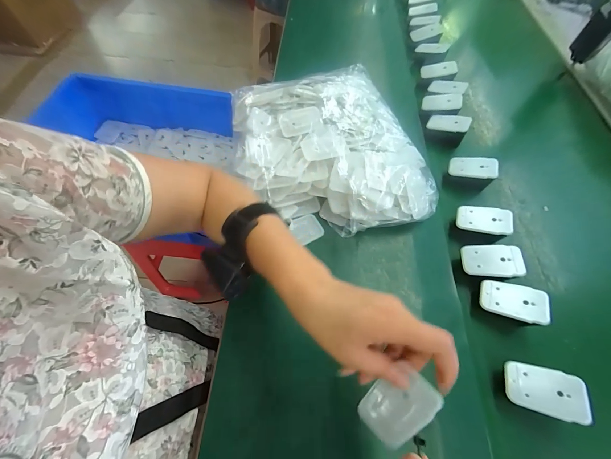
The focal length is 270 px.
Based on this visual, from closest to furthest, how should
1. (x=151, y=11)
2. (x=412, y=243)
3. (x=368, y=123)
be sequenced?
(x=412, y=243) → (x=368, y=123) → (x=151, y=11)

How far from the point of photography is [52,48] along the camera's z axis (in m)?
1.48

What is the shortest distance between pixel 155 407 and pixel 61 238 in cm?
22.0

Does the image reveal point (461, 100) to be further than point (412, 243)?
Yes

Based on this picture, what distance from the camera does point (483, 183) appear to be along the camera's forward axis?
0.43 m

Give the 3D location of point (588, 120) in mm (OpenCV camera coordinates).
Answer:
(562, -217, 540)

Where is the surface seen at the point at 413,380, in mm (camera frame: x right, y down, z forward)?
(87, 123, 221)

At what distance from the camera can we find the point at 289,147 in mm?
429

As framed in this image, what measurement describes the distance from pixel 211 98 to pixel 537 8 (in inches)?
34.99

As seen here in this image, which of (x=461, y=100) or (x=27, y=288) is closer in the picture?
(x=27, y=288)

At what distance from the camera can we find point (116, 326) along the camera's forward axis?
204 mm

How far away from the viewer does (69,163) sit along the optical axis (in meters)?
0.19

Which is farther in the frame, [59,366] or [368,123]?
[368,123]

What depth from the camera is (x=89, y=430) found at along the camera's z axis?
0.19m

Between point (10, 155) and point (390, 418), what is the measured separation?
324 mm

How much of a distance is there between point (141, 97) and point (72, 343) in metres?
0.74

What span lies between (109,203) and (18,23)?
205.6 centimetres

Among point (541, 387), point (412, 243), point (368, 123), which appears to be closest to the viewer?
point (541, 387)

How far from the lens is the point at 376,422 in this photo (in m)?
0.23

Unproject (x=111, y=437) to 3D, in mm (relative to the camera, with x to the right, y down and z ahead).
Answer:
(-141, 151, 197)

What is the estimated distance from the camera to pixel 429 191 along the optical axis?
15.49 inches

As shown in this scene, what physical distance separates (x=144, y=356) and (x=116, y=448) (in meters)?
0.06

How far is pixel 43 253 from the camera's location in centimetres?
16.2
